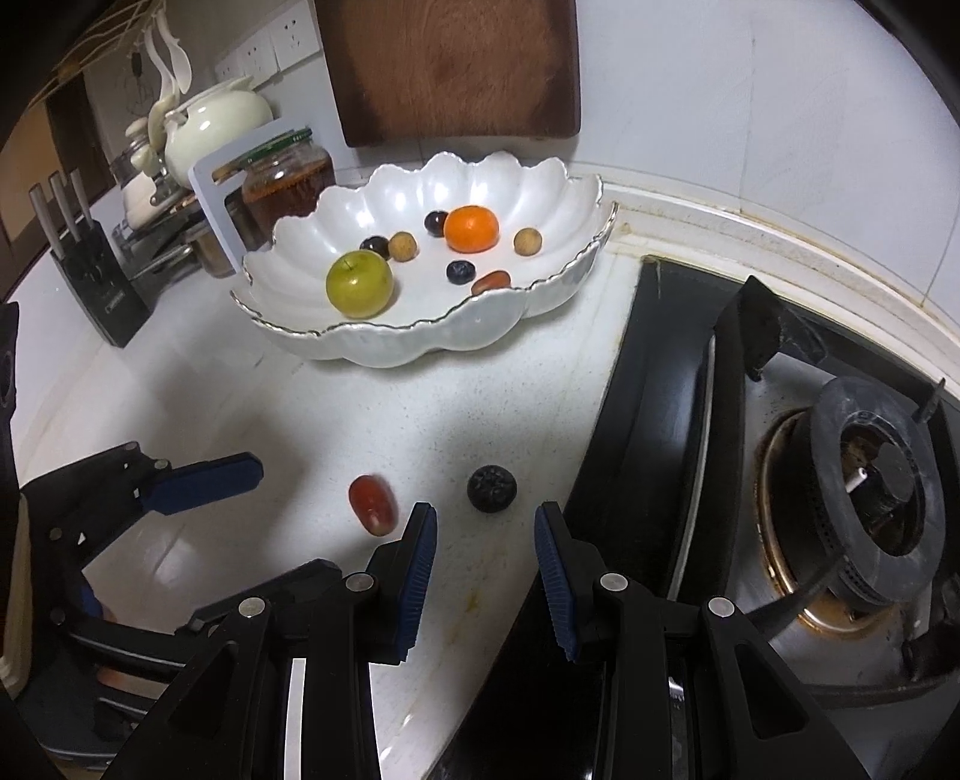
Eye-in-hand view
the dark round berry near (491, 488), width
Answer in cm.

2.2 centimeters

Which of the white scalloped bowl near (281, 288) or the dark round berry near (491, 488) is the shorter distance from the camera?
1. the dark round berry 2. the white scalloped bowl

1.

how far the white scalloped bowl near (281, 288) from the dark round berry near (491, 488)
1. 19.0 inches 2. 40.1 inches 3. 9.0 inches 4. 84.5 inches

3.

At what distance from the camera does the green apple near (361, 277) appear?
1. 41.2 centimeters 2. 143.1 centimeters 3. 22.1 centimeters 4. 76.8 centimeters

3.

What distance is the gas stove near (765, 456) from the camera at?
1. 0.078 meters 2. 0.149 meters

2.

